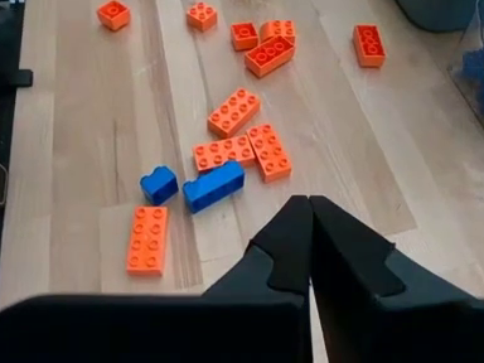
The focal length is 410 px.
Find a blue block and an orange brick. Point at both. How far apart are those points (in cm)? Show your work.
Blue block: pixel (218, 182), depth: about 42.0 cm
Orange brick: pixel (149, 228), depth: about 39.8 cm
Difference across the image: about 7.8 cm
Depth difference = 42.0 - 39.8 = 2.2 cm
Distance = sqrt(difference across the image^2 + depth difference^2) = sqrt(7.8^2 + 2.2^2) = 8.1 cm
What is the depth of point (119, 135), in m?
0.477
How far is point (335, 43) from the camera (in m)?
0.595
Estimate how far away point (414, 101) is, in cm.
54.5
